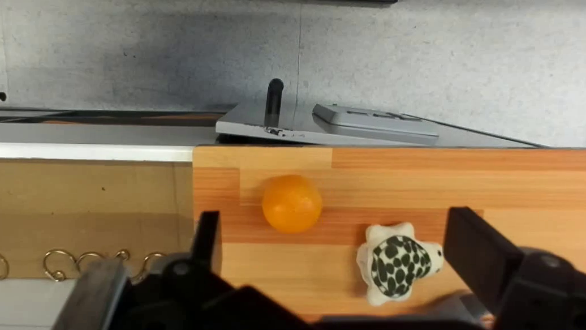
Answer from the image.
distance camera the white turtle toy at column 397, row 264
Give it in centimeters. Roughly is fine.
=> 29
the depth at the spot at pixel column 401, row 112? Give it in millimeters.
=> 871
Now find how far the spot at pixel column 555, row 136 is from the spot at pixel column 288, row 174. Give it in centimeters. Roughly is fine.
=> 80
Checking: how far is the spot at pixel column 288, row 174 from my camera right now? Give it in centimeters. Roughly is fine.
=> 32
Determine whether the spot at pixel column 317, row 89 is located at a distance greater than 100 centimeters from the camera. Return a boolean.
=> false
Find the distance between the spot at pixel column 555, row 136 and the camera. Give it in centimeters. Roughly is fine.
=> 89
